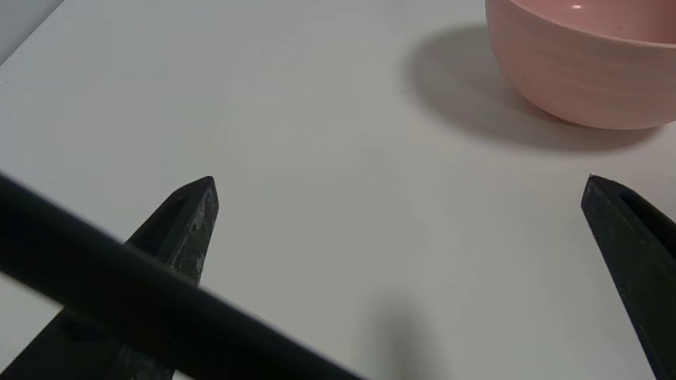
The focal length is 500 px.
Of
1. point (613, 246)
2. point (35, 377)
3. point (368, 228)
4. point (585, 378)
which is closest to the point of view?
point (35, 377)

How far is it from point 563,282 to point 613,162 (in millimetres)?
91

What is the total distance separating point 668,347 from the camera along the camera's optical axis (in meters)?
0.086

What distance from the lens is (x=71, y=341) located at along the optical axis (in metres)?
0.072

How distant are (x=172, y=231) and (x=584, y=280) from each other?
177mm

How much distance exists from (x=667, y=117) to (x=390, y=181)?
14.5 cm

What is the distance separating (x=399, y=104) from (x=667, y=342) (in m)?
0.233

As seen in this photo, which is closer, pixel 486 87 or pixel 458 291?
pixel 458 291

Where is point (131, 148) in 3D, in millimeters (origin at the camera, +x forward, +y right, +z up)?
(283, -114, 23)

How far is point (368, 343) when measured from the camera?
0.191m

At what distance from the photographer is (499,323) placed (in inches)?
7.61

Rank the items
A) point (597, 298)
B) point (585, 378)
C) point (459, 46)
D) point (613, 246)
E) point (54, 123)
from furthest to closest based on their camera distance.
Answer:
point (459, 46), point (54, 123), point (597, 298), point (585, 378), point (613, 246)

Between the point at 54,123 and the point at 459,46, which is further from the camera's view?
the point at 459,46

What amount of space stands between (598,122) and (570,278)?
10.1 centimetres

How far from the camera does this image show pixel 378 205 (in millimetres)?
244

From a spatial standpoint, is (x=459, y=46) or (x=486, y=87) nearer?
(x=486, y=87)

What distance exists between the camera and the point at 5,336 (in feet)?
0.654

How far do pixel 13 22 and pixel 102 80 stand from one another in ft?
0.331

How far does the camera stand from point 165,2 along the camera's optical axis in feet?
1.386

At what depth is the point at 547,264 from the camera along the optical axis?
213mm

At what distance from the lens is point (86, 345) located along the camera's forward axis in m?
0.071

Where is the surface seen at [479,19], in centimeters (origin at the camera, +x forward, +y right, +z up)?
(38.5, 11.0, 13.2)

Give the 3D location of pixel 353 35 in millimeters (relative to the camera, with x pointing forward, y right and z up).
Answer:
(370, 12, 113)
